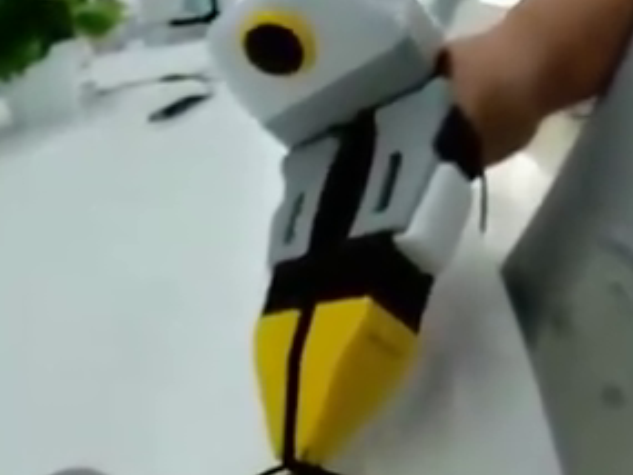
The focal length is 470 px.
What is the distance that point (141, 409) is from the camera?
17.4cm

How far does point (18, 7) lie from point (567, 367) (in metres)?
0.79

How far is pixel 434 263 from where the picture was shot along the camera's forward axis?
0.14 meters

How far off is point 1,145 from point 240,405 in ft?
2.11

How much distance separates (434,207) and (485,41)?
0.413ft

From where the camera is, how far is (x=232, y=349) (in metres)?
0.21

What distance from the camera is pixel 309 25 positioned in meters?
0.15

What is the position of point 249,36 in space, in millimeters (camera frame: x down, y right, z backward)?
(-73, -23, -159)

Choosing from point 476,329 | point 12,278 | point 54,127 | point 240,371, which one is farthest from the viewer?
point 54,127

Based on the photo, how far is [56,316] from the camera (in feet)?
0.75

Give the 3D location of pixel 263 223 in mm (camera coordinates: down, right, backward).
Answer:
(-10, -35, -312)

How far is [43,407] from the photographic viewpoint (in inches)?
6.78

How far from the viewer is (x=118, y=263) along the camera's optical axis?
10.81 inches

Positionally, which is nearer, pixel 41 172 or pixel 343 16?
pixel 343 16

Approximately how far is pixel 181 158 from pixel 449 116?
1.103ft

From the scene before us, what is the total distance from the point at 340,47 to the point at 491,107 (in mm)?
84

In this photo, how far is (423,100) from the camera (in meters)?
0.16

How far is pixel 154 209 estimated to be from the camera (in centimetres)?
34.0

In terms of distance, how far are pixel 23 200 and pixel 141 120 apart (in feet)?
0.80

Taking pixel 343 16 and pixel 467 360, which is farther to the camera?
pixel 467 360

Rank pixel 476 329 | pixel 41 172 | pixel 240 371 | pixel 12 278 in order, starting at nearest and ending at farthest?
pixel 240 371, pixel 476 329, pixel 12 278, pixel 41 172

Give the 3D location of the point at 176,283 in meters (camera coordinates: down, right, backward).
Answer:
(0.024, -0.078, -0.253)

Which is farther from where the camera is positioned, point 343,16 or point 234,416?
point 234,416
